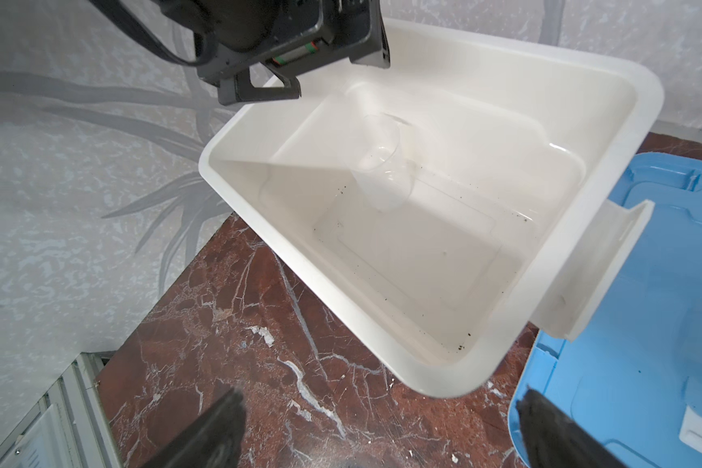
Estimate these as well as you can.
Relative to the white tub @ (525, 122), is steering to the right a move toward or away from it?
A. away from
B. toward
B.
Sorting detections by x ascending, would the blue lid @ (676, 345) come after or before an object sitting exactly at the image centre?
A. before
B. after
B.
Would a gripper entering from the left border of the photo reach the white tub @ (525, 122) sooner than one entering from the right border?
A. yes
B. no
B.
In a 180-degree rotated copy of this photo, is the gripper to the right of the blue lid @ (676, 345)?
A. yes
B. no
A.
